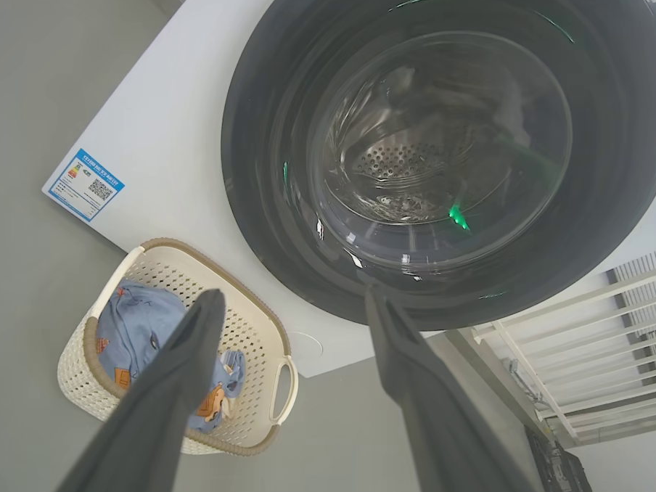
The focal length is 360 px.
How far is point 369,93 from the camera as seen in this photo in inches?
15.82

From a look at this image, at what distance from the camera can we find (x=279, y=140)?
38.1cm

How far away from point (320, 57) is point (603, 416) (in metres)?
2.82

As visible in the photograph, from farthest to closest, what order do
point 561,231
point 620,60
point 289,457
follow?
1. point 289,457
2. point 561,231
3. point 620,60

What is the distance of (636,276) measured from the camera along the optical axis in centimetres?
156.3

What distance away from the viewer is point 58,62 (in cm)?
61.4

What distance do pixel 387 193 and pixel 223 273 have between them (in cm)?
27.1

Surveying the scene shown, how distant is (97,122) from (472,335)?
1.81 m

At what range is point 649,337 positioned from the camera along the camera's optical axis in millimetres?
1787

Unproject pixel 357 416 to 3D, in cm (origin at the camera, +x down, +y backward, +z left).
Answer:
(41.7, -89.9, -6.9)

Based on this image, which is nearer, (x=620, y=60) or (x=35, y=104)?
(x=620, y=60)

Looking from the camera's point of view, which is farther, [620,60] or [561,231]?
[561,231]

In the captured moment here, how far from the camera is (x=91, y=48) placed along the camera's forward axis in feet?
2.30

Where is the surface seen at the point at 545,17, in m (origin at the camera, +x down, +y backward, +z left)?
(-0.205, -0.320, -0.194)

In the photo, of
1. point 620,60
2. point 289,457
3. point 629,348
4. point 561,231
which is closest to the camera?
point 620,60

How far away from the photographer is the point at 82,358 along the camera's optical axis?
354 mm

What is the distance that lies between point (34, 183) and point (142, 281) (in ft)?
0.69

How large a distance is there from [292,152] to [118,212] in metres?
0.27

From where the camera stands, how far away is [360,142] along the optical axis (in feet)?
1.50

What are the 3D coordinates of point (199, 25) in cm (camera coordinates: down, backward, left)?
(-21.2, -32.9, 12.4)

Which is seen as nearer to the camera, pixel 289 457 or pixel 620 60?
pixel 620 60

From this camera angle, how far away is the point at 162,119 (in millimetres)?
390

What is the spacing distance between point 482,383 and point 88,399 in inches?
75.91
